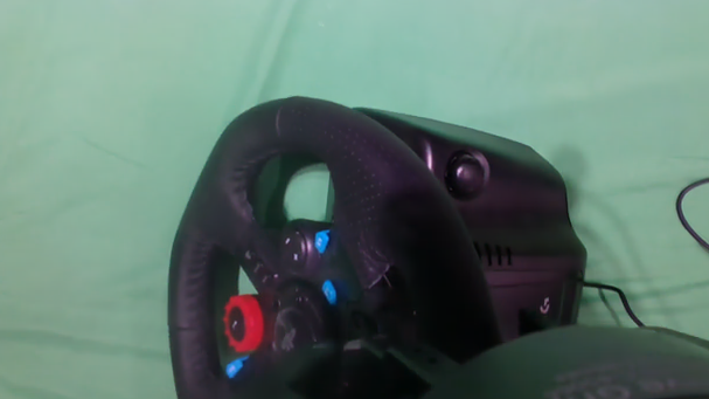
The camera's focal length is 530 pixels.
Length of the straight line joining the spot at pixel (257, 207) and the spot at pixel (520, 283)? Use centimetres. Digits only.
17.9
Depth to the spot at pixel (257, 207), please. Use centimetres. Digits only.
34.8
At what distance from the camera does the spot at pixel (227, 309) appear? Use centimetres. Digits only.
35.1
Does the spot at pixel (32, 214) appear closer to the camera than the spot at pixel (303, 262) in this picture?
no
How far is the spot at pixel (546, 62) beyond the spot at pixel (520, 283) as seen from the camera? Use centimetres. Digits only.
8.9
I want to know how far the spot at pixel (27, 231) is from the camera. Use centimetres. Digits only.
45.9
